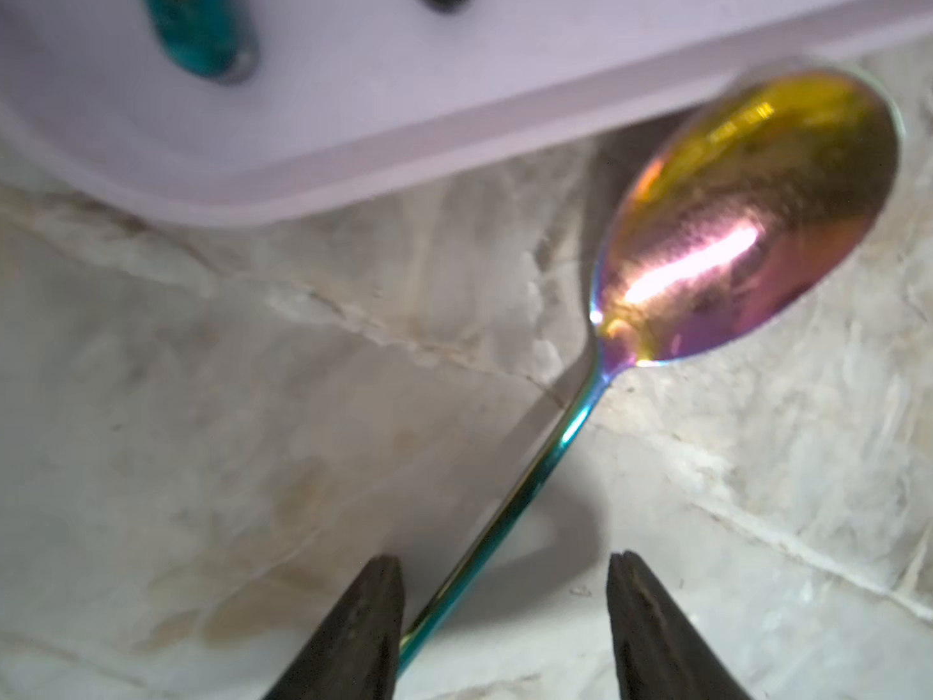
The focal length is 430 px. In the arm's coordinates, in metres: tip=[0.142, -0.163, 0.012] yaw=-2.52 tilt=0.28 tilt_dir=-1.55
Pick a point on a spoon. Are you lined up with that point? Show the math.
Spoon: at (752, 202)
Where the gripper would land: (507, 561)
Offset right in the picture ≈ 0.037 m
Offset up in the picture ≈ 0.074 m
Picture right, in the arm's axes = (cos(yaw), sin(yaw)) = (cos(-2.52), sin(-2.52)) = (-0.813, -0.582)
Picture up, in the arm's axes = (-sin(yaw), cos(yaw)) = (0.582, -0.813)
Move = offset right × picture right + offset up × picture up = 0.037 × (-0.813, -0.582) + 0.074 × (0.582, -0.813) = (0.013, -0.082) m
Goal = tip + move = (0.142, -0.163) + (0.013, -0.082) = (0.155, -0.245) m
Length of the move = √(0.013² + (-0.082)²) = 0.083 m
Lined up (within 0.02 m)? 0.083 ≥ 0.02, so no
